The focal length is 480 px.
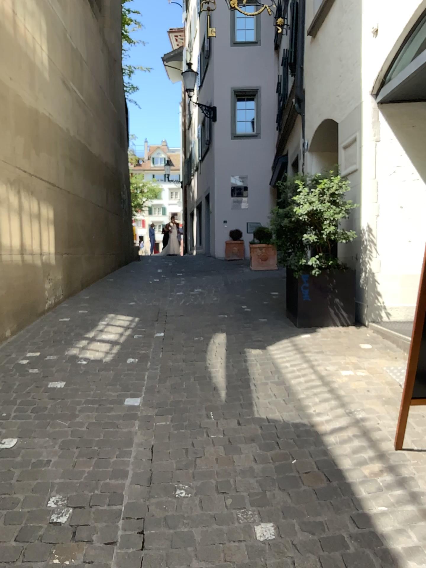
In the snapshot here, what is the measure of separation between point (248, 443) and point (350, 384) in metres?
1.07

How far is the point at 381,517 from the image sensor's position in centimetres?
200

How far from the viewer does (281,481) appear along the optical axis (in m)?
2.29

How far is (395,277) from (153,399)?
115 inches

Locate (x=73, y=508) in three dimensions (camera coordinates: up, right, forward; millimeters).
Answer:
(-1003, -625, 2119)

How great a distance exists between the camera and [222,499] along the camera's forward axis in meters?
2.18

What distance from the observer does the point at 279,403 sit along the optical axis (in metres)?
3.11

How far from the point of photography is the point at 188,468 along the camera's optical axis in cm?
243

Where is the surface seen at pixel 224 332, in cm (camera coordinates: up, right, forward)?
(-52, 11, 495)

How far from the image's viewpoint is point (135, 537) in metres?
1.96

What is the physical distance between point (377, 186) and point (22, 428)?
4.04 metres

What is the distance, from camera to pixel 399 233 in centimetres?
488

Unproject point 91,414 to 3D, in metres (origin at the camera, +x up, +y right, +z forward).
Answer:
(-0.84, -0.77, 3.00)

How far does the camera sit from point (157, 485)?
229 centimetres

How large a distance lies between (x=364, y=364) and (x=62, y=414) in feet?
7.40

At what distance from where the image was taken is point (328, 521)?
78.5 inches

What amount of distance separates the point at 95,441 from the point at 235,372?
1351 millimetres

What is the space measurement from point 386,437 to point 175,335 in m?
2.67
